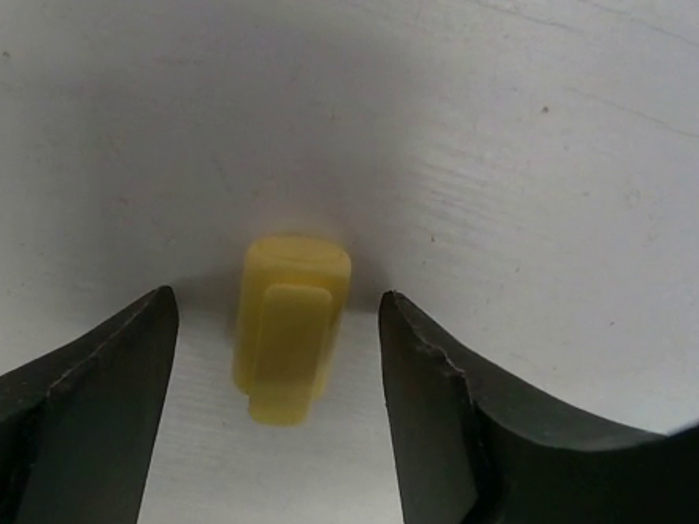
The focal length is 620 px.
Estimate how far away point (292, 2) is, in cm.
11.7
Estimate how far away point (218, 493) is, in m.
0.19
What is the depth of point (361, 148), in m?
0.13
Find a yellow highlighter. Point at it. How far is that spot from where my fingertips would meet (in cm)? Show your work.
Where the fingertips would meet: pixel (276, 304), depth ≈ 14.9 cm
Yellow highlighter: pixel (296, 277), depth ≈ 13.2 cm
Forward = object depth − fingertip depth = 13.2 − 14.9 = -1.7 cm
Right of the fingertips ≈ 0.5 cm
Down from the fingertips ≈ -0.8 cm
Total distance = √(forward² + right² + down²) = √((-1.7)² + 0.5² + (-0.8)²) = 1.9 cm
